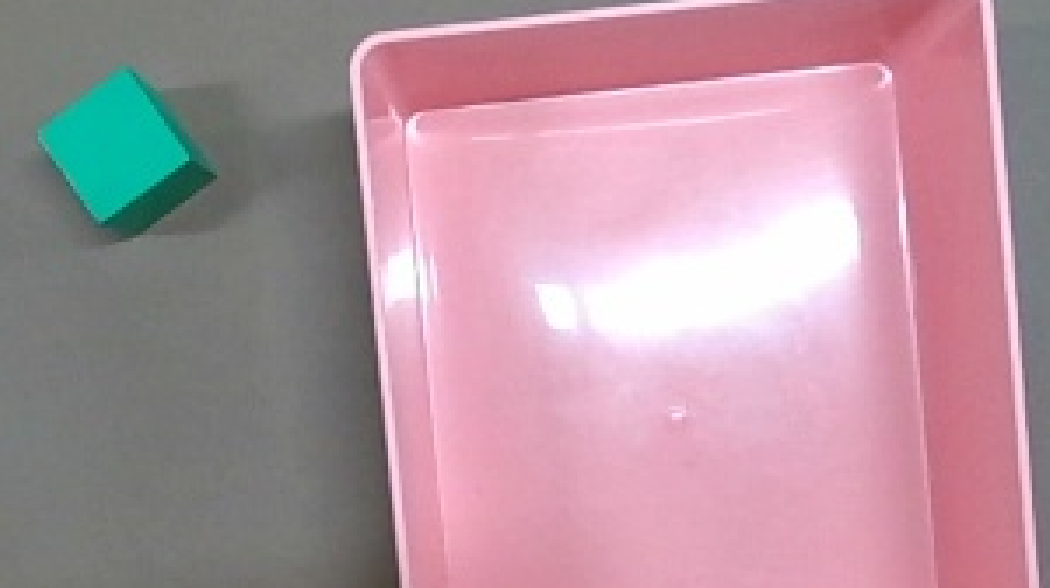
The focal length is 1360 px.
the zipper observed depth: not in the image
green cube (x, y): column 124, row 155
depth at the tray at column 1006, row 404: 52 centimeters
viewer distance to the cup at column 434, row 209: not in frame
